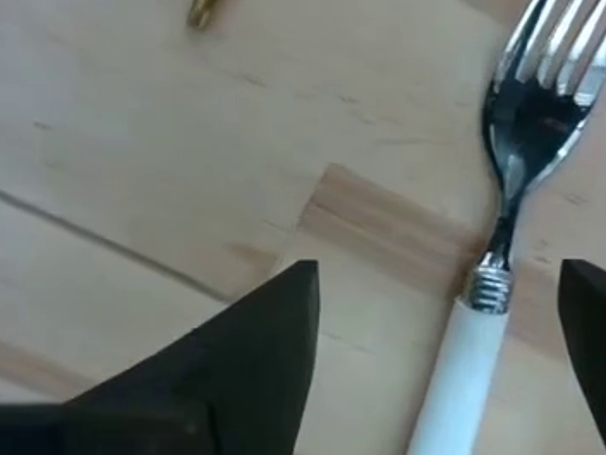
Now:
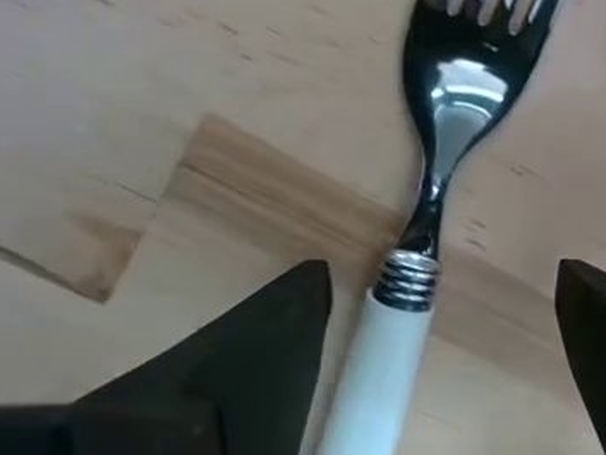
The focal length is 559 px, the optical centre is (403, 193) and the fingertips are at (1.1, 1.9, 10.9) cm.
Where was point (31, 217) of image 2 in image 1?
[197, 246]
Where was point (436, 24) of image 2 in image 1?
[508, 89]
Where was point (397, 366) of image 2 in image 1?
[480, 360]
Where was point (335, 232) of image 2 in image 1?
[433, 253]
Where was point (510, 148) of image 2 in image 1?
[569, 183]
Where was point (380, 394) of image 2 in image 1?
[468, 381]
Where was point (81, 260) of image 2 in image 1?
[233, 279]
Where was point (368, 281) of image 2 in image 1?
[457, 290]
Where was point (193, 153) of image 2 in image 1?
[319, 194]
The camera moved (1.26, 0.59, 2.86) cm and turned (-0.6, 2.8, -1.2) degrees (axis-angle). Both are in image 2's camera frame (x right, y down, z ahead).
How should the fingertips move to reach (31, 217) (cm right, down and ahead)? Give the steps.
Match in image 1: (197, 246)
Lens distortion: small
Without the rotation = (197, 246) rotated by (0.6, -2.8, 1.2) degrees = (165, 236)
Parallax in x = 165 - 31 = 134 px
Pixels from centre = 165 - 403 = -238 px
Depth = (focal length * move right - pixels from centre * move ahead) / parallax = (559 * 1.26 - (-238) * 2.86) / 134 = (704.34 - (-680.68)) / 134 = 1385.02 / 134 = 10.3 cm
Right of the camera = (x - centre x) * depth / focal length = (31 - 403) * 10.3 / 559 = -6.9 cm
Down from the camera = (y - centre y) * depth / focal length = (217 - 193) * 10.3 / 559 = 0.4 cm
From the fingertips = (right, down, depth) - fingertips = (-6.9, 0.4, 10.3) - (1.1, 1.9, 10.9) = (-8.0, -1.5, -0.6) cm
Would the fingertips close on that exact spot? no
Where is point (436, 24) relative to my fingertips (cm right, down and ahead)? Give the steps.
Match in image 1: (508, 89)
Lens distortion: small
Without the rotation = (508, 89) rotated by (0.6, -2.8, 1.2) degrees = (482, 86)
Parallax in y = 86 - 24 = 62 px
Pixels from centre = 86 - 193 = -107 px
Depth = (focal length * move down - pixels from centre * move ahead) / parallax = (559 * 0.59 - (-107) * 2.86) / 62 = (329.81 - (-306.02)) / 62 = 635.83 / 62 = 10.3 cm
Right of the camera = (x - centre x) * depth / focal length = (436 - 403) * 10.3 / 559 = 0.6 cm
Down from the camera = (y - centre y) * depth / focal length = (24 - 193) * 10.3 / 559 = -3.1 cm
From the fingertips = (right, down, depth) - fingertips = (0.6, -3.1, 10.3) - (1.1, 1.9, 10.9) = (-0.5, -5.0, -0.6) cm
Would the fingertips close on that exact spot? no
